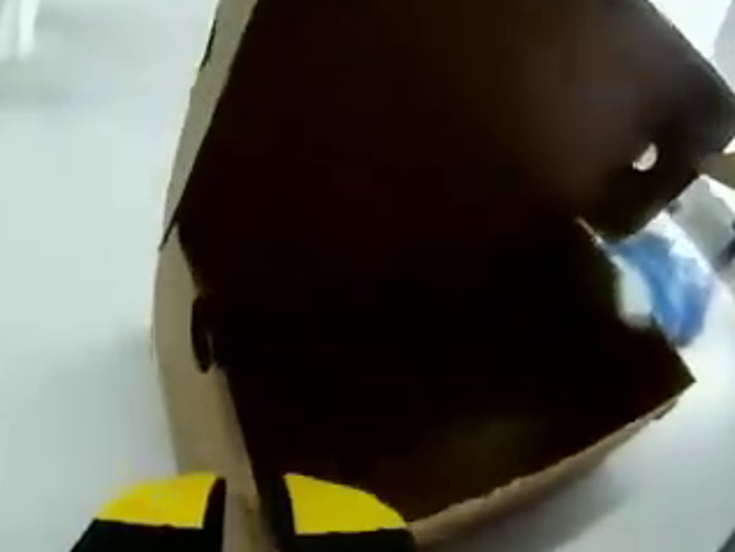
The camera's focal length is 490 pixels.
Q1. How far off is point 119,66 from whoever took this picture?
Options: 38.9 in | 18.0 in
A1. 18.0 in

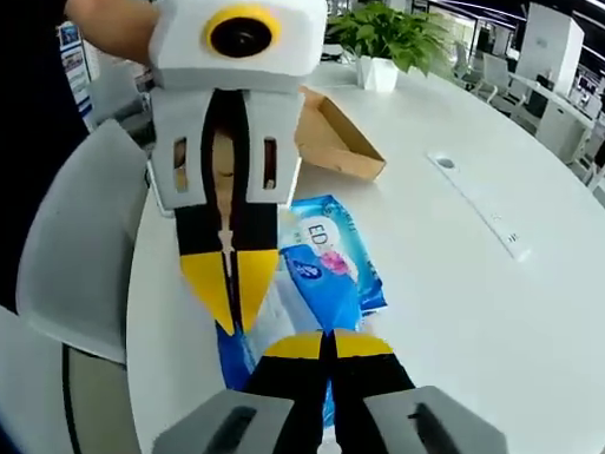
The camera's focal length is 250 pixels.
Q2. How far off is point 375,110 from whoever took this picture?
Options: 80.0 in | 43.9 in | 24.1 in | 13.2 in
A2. 24.1 in

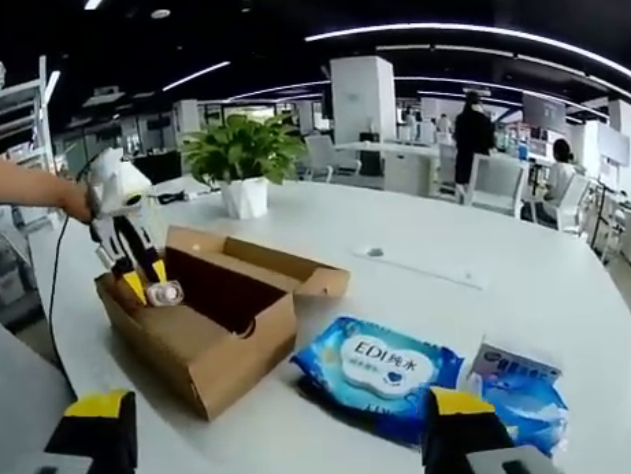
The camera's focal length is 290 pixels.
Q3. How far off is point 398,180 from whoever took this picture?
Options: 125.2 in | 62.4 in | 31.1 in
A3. 125.2 in

